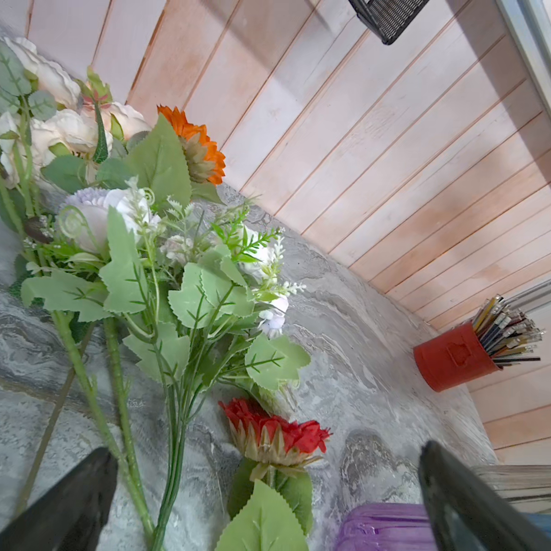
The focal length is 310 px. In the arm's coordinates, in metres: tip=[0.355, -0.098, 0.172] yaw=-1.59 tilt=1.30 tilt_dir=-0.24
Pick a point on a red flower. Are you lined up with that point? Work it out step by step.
Red flower: pixel (272, 441)
Where the gripper would land if it went straight down: (96, 531)
Offset right in the image ≈ 0.094 m
Offset up in the image ≈ 0.053 m
Image right, in the arm's axes = (cos(yaw), sin(yaw)) = (cos(-1.59), sin(-1.59)) = (-0.019, -1.000)
Image up, in the arm's axes = (-sin(yaw), cos(yaw)) = (1.000, -0.019)
Move = offset right · image right + offset up · image up = 0.094 · (-0.019, -1.000) + 0.053 · (1.000, -0.019) = (0.051, -0.095) m
Goal = tip + move = (0.355, -0.098) + (0.051, -0.095) = (0.406, -0.193) m
Length of the move = √(0.051² + (-0.095)²) = 0.108 m
Lined up (within 0.02 m)? 0.108 ≥ 0.02, so no
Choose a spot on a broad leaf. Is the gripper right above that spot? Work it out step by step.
Broad leaf: pixel (122, 274)
Where the gripper would land if it went straight down: (96, 531)
Offset right in the image ≈ -0.050 m, after correcting for the viewing angle (in raw pixels, the point is right of the landing spot)
Offset up in the image ≈ 0.096 m
Image right, in the arm's axes = (cos(yaw), sin(yaw)) = (cos(-1.59), sin(-1.59)) = (-0.019, -1.000)
Image up, in the arm's axes = (-sin(yaw), cos(yaw)) = (1.000, -0.019)
Move = offset right · image right + offset up · image up = -0.050 · (-0.019, -1.000) + 0.096 · (1.000, -0.019) = (0.097, 0.048) m
Goal = tip + move = (0.355, -0.098) + (0.097, 0.048) = (0.452, -0.050) m
Length of the move = √(0.097² + 0.048²) = 0.108 m
Lined up (within 0.02 m)? 0.108 ≥ 0.02, so no
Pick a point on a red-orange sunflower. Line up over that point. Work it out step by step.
Red-orange sunflower: pixel (205, 159)
Where the gripper would land if it went straight down: (96, 531)
Offset right in the image ≈ -0.012 m, after correcting for the viewing angle (in raw pixels, the point is right of the landing spot)
Offset up in the image ≈ 0.312 m
Image right, in the arm's axes = (cos(yaw), sin(yaw)) = (cos(-1.59), sin(-1.59)) = (-0.019, -1.000)
Image up, in the arm's axes = (-sin(yaw), cos(yaw)) = (1.000, -0.019)
Move = offset right · image right + offset up · image up = -0.012 · (-0.019, -1.000) + 0.312 · (1.000, -0.019) = (0.312, 0.006) m
Goal = tip + move = (0.355, -0.098) + (0.312, 0.006) = (0.667, -0.092) m
Length of the move = √(0.312² + 0.006²) = 0.312 m
Lined up before moving (within 0.02 m)? 0.312 ≥ 0.02, so no
